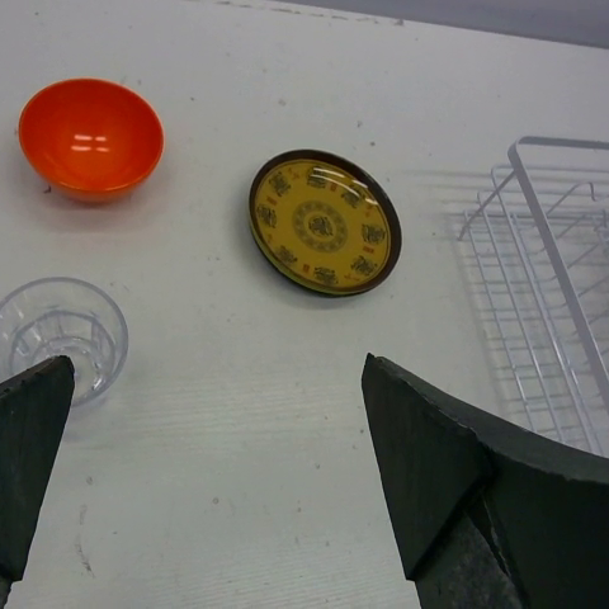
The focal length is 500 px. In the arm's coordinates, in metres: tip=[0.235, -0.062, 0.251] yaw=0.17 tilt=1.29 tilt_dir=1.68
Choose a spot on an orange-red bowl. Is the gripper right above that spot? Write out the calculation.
Orange-red bowl: at (93, 138)
Going straight down, the gripper lands at: (152, 478)
Error right in the picture ≈ -0.074 m
Error up in the picture ≈ 0.273 m
Picture right, in the arm's axes = (cos(yaw), sin(yaw)) = (cos(0.17), sin(0.17)) = (0.986, 0.169)
Picture up, in the arm's axes = (-sin(yaw), cos(yaw)) = (-0.169, 0.986)
Move = error right × picture right + error up × picture up = -0.074 × (0.986, 0.169) + 0.273 × (-0.169, 0.986) = (-0.119, 0.257) m
New position = tip + move = (0.235, -0.062) + (-0.119, 0.257) = (0.116, 0.195) m
Length of the move = √((-0.119)² + 0.257²) = 0.283 m
Lined up (within 0.02 m)? 0.283 ≥ 0.02, so no
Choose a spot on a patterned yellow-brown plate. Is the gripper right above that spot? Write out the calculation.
Patterned yellow-brown plate: at (324, 221)
Going straight down, the gripper lands at: (152, 478)
Error right in the picture ≈ 0.141 m
Error up in the picture ≈ 0.230 m
Picture right, in the arm's axes = (cos(yaw), sin(yaw)) = (cos(0.17), sin(0.17)) = (0.986, 0.169)
Picture up, in the arm's axes = (-sin(yaw), cos(yaw)) = (-0.169, 0.986)
Move = error right × picture right + error up × picture up = 0.141 × (0.986, 0.169) + 0.230 × (-0.169, 0.986) = (0.100, 0.251) m
New position = tip + move = (0.235, -0.062) + (0.100, 0.251) = (0.335, 0.189) m
Length of the move = √(0.100² + 0.251²) = 0.270 m
Lined up (within 0.02 m)? 0.270 ≥ 0.02, so no
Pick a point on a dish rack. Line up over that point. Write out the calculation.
Dish rack: at (550, 235)
Going straight down, the gripper lands at: (152, 478)
Error right in the picture ≈ 0.292 m
Error up in the picture ≈ 0.178 m
Picture right, in the arm's axes = (cos(yaw), sin(yaw)) = (cos(0.17), sin(0.17)) = (0.986, 0.169)
Picture up, in the arm's axes = (-sin(yaw), cos(yaw)) = (-0.169, 0.986)
Move = error right × picture right + error up × picture up = 0.292 × (0.986, 0.169) + 0.178 × (-0.169, 0.986) = (0.258, 0.225) m
New position = tip + move = (0.235, -0.062) + (0.258, 0.225) = (0.493, 0.163) m
Length of the move = √(0.258² + 0.225²) = 0.342 m
Lined up to begin with (within 0.02 m)? 0.342 ≥ 0.02, so no
